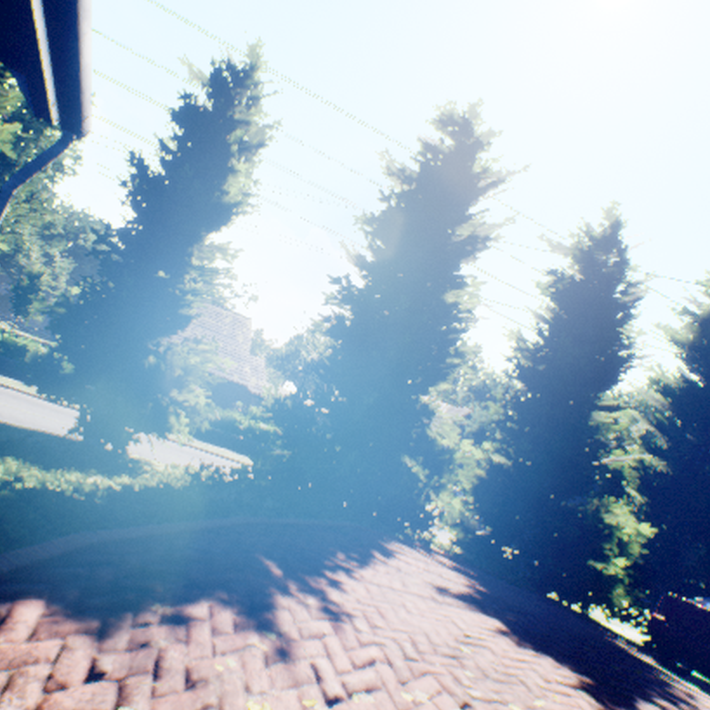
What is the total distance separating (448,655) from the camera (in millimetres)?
5100

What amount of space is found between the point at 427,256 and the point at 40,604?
10842mm

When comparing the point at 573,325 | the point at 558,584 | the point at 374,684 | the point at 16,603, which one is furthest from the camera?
the point at 573,325

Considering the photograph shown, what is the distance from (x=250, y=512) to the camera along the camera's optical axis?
7.38 meters

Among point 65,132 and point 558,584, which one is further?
point 558,584

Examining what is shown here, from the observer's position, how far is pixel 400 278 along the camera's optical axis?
13041 mm

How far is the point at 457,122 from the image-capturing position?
44.8 feet

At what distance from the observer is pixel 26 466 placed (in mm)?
7288

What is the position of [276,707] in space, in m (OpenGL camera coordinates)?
(-0.45, -1.89, -3.25)

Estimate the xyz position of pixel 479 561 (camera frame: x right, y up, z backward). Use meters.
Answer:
(2.70, -4.50, -13.41)

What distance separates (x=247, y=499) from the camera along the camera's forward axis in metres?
8.02

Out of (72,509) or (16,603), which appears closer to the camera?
(16,603)

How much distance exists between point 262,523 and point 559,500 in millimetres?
11068

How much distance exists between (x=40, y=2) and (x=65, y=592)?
3.55 m

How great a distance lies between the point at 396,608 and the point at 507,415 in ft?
33.6

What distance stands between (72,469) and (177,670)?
597 centimetres

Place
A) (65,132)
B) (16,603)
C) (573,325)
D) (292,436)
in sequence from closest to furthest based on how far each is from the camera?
(16,603)
(65,132)
(292,436)
(573,325)

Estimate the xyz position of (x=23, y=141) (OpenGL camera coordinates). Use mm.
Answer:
(-45808, 29481, -69516)

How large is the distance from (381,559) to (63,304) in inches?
290

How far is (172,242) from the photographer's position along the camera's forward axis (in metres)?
10.8

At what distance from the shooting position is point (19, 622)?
119 inches

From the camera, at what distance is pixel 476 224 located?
13840 mm

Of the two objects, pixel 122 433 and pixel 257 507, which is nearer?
pixel 257 507
